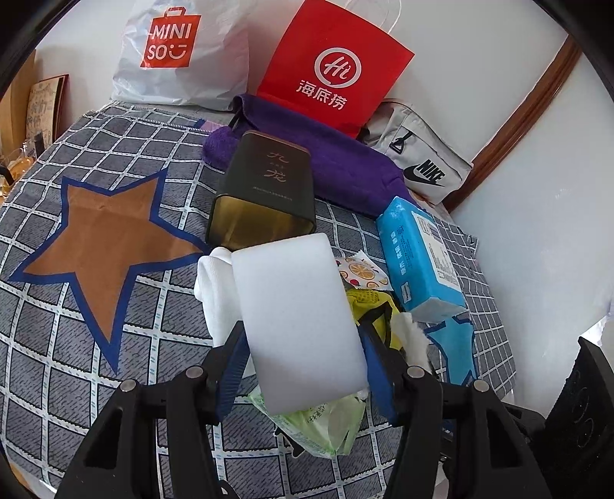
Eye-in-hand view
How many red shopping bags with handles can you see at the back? One
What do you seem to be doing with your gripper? Gripping a white bottle or container
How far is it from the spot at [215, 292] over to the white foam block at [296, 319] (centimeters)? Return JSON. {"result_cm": 4.8}
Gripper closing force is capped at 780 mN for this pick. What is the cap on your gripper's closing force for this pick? 780 mN
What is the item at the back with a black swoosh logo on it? It is a light-coloured Nike bag.
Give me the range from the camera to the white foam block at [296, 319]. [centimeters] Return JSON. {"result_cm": 10.1}
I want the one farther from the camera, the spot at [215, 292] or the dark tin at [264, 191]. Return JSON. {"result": "dark tin"}
